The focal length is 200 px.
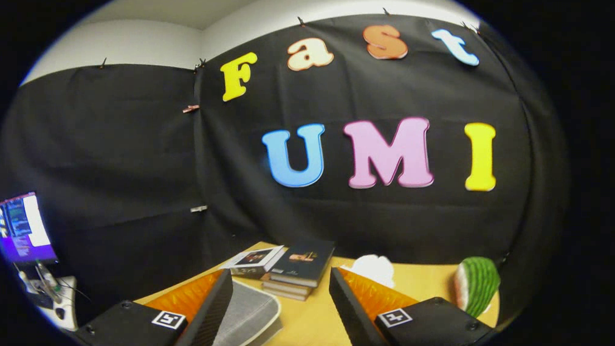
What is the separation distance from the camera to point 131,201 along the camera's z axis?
81.2cm

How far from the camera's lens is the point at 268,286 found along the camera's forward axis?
1.764 feet

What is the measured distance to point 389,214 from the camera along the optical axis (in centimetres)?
79.1

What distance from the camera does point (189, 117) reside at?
128.3 centimetres

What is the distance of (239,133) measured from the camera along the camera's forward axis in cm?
113.2

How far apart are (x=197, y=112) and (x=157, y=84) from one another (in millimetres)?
456

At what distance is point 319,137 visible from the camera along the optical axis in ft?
2.951

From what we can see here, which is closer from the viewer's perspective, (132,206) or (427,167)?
(427,167)

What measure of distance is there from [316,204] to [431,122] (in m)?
0.677

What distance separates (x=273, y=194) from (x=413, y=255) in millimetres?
787

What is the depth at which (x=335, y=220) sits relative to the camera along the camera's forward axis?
90.4cm

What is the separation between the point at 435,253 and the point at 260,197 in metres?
0.947

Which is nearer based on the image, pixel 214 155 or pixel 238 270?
pixel 238 270

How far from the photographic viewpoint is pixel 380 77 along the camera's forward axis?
29.21 inches

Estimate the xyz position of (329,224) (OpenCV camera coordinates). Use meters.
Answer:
(0.106, 0.279, 0.917)

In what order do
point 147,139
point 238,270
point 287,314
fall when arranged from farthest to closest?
point 147,139 > point 238,270 > point 287,314

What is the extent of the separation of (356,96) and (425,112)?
30.8 cm

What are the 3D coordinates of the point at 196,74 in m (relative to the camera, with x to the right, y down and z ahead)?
(-0.902, -1.002, 1.318)

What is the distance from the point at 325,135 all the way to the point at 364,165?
23.2cm

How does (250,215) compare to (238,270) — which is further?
(250,215)

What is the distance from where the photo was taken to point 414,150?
72.7 cm

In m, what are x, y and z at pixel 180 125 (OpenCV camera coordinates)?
(-0.905, -0.423, 1.209)

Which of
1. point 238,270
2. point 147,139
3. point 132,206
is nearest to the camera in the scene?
point 238,270
